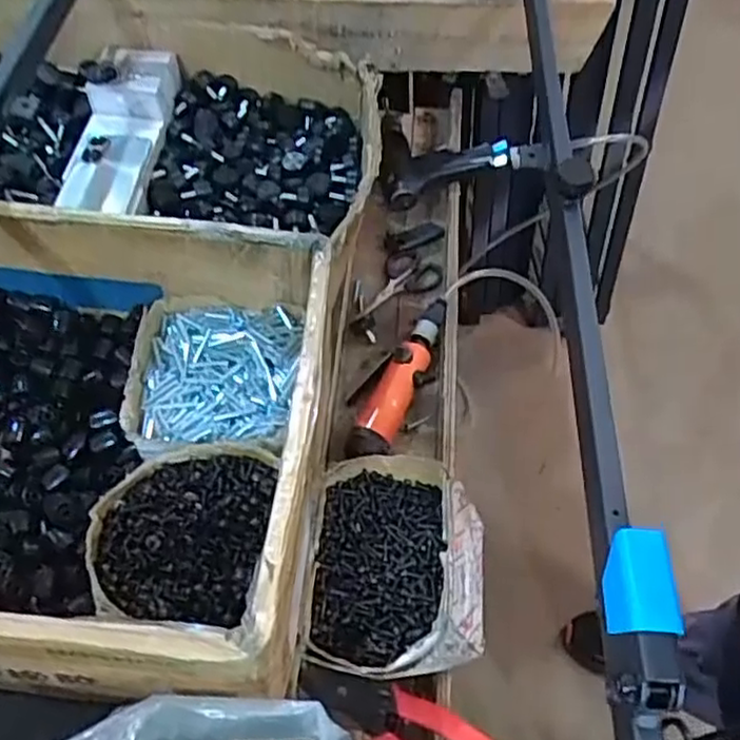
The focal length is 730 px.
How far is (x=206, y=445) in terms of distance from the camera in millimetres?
591

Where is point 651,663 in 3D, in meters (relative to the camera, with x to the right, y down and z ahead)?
(0.137, 0.142, 0.354)

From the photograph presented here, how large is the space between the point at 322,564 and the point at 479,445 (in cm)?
92.2

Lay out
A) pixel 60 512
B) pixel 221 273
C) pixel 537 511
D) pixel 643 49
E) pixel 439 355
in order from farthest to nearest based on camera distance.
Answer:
pixel 537 511 → pixel 643 49 → pixel 439 355 → pixel 221 273 → pixel 60 512

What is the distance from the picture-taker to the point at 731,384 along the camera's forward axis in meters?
1.688

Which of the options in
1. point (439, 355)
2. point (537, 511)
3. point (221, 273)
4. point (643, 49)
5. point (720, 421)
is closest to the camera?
point (221, 273)

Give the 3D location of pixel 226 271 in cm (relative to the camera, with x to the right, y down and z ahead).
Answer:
(-12.9, -8.8, 65.4)

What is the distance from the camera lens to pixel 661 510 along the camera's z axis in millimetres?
1712

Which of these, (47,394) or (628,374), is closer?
(47,394)

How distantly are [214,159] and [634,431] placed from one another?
3.954 ft

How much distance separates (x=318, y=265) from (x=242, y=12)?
0.458 m

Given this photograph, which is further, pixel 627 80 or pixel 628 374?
pixel 628 374

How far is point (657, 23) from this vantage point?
102.4 centimetres

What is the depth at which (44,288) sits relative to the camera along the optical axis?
698 mm

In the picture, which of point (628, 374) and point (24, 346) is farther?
point (628, 374)

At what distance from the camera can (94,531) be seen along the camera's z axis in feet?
1.820

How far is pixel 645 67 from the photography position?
111.0 centimetres

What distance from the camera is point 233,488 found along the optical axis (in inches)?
22.93

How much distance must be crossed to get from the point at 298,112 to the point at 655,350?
1.100m

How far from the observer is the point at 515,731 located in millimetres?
1167

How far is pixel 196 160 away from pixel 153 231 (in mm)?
253

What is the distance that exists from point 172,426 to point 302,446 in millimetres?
173

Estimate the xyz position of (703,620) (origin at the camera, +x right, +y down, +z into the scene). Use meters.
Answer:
(0.516, 0.387, 1.131)
